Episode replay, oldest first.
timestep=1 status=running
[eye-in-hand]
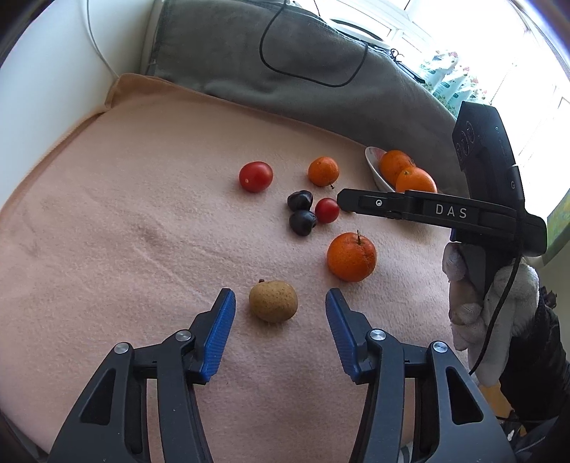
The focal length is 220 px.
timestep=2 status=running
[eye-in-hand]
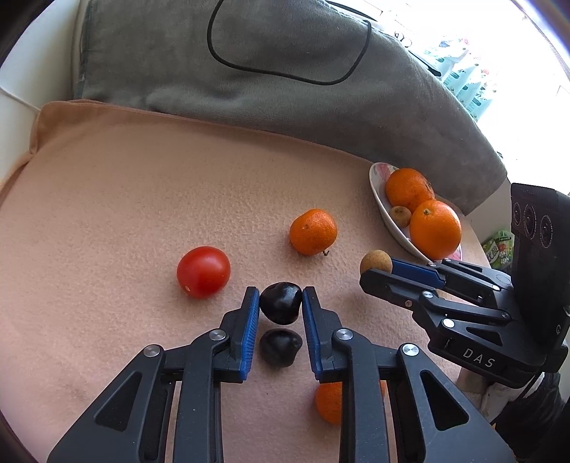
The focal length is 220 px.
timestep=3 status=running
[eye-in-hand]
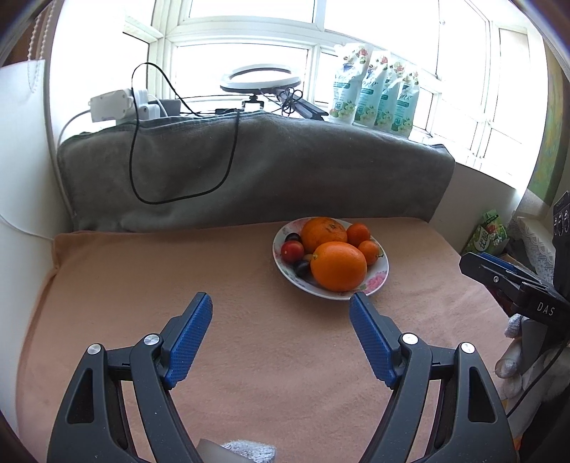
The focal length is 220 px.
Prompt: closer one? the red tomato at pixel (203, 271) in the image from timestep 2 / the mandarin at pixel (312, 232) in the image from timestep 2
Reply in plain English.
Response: the red tomato

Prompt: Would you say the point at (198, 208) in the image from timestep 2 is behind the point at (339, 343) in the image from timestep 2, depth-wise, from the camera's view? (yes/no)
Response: Yes

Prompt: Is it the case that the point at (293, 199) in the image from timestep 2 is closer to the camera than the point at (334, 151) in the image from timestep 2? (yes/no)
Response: Yes

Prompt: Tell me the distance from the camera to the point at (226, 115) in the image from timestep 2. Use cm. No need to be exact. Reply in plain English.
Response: About 21 cm from the camera.

